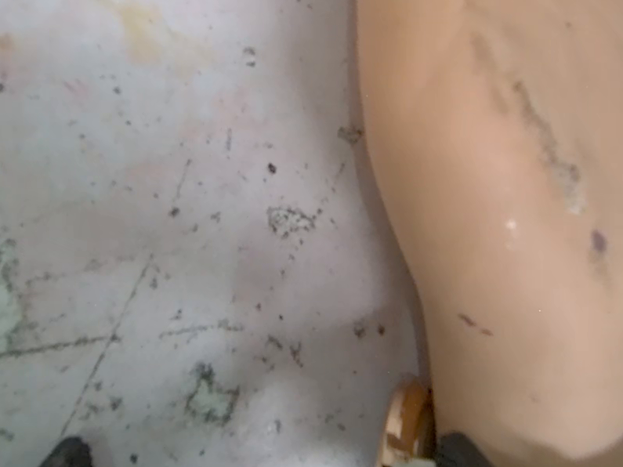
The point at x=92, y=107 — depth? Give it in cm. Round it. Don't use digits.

Nine centimetres

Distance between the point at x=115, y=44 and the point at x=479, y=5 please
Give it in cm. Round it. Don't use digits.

Six centimetres

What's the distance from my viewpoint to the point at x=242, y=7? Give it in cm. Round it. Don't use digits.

Ten centimetres

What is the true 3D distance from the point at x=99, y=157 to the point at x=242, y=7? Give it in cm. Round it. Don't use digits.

Four centimetres

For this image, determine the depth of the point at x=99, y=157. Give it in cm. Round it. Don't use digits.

Nine centimetres

